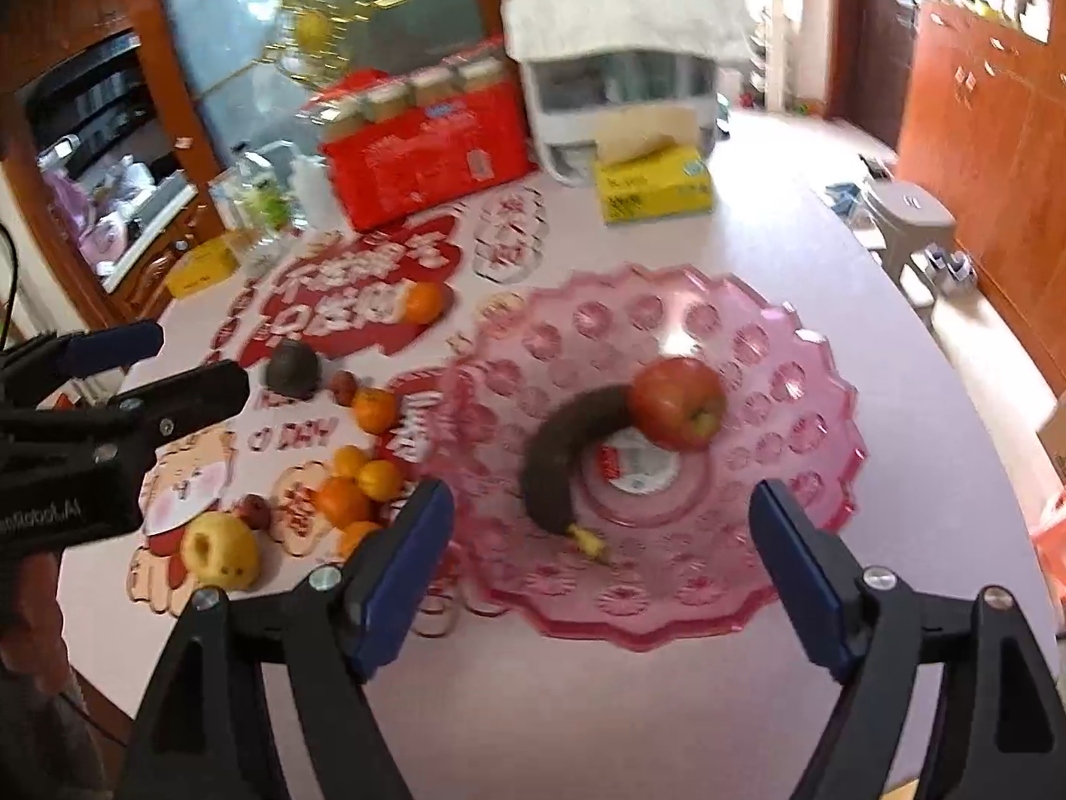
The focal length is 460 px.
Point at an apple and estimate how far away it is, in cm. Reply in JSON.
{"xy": [676, 397], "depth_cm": 28.7}
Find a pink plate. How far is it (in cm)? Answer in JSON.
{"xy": [684, 570], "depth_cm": 24.1}
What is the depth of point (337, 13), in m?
0.50
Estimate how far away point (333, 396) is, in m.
0.38
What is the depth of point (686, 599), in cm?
21.3
